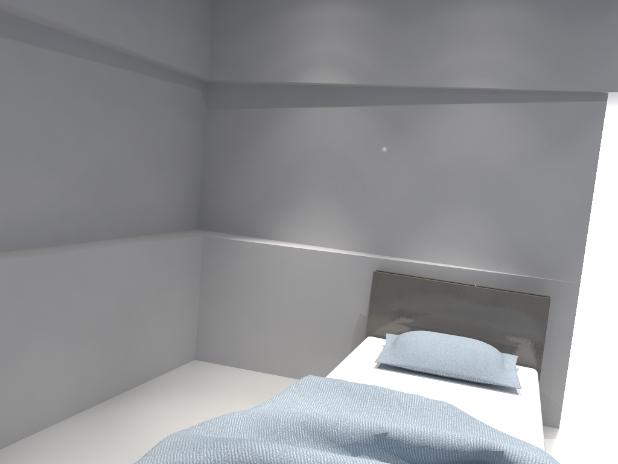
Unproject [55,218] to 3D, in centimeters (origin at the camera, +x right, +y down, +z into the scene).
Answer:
(-133, -7, 281)

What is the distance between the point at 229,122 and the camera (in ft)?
12.9

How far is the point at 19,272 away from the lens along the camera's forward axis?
97.2 inches

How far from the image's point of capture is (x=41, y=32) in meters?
2.60

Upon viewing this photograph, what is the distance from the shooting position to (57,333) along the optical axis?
271 cm

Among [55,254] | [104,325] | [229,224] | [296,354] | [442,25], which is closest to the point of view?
[55,254]

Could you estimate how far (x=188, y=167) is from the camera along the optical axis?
12.7ft

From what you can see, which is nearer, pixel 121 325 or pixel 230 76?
pixel 121 325

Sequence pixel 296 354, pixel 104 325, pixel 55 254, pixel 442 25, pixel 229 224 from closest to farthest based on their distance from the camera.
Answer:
pixel 55 254 < pixel 104 325 < pixel 442 25 < pixel 296 354 < pixel 229 224

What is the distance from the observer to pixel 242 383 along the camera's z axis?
138 inches

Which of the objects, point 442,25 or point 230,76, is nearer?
point 442,25

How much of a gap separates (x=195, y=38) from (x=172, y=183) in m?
0.99

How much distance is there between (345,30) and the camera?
3.48 metres

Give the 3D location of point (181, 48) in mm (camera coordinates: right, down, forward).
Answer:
(-829, -1190, 3476)

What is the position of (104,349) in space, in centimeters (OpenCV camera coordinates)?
(-115, 66, 302)

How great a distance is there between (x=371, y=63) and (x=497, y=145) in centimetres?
95

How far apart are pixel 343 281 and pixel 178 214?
1.28m

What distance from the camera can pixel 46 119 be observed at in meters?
2.69

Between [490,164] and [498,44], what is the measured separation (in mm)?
703

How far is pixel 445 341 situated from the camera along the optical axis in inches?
112

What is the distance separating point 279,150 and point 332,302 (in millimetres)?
1134

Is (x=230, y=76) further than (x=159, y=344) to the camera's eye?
Yes

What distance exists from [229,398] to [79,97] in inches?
75.8
